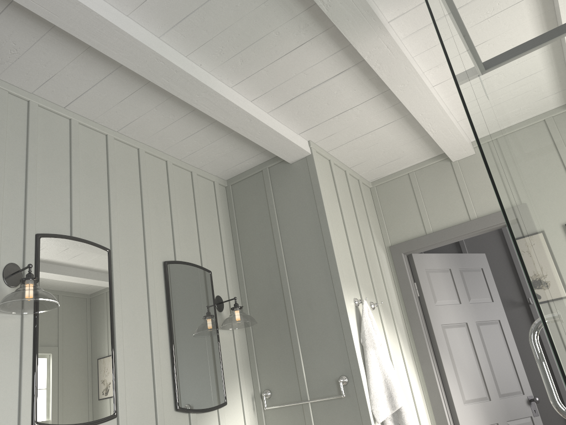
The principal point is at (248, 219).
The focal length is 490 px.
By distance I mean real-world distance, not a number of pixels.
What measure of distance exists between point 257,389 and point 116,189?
1550 mm

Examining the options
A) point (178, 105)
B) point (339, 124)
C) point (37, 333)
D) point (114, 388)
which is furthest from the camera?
point (339, 124)

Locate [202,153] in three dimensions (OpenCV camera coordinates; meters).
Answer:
(-0.32, -0.45, 3.30)

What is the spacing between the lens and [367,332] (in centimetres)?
293

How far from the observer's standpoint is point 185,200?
3273mm

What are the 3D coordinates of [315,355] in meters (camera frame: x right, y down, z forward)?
(0.41, 0.83, 2.99)

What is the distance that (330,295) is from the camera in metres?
3.01

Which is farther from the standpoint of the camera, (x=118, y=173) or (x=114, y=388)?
(x=118, y=173)

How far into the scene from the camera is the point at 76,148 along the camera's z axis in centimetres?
262

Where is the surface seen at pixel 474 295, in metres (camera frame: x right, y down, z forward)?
(1.82, 0.60, 3.94)

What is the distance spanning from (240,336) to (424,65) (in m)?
2.01

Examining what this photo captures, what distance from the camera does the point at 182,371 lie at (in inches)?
106

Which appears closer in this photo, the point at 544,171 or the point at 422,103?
the point at 544,171

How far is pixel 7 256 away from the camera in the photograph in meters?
2.12

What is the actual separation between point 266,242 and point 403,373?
4.25 feet

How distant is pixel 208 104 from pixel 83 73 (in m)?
0.65

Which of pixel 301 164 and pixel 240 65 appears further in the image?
pixel 301 164

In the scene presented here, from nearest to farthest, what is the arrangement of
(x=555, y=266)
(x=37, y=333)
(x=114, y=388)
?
1. (x=555, y=266)
2. (x=37, y=333)
3. (x=114, y=388)

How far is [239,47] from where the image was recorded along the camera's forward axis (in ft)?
7.90

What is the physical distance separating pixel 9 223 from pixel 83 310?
20.6 inches

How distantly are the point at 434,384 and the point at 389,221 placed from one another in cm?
127

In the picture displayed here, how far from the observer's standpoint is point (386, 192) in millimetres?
4048

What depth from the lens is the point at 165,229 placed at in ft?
9.87
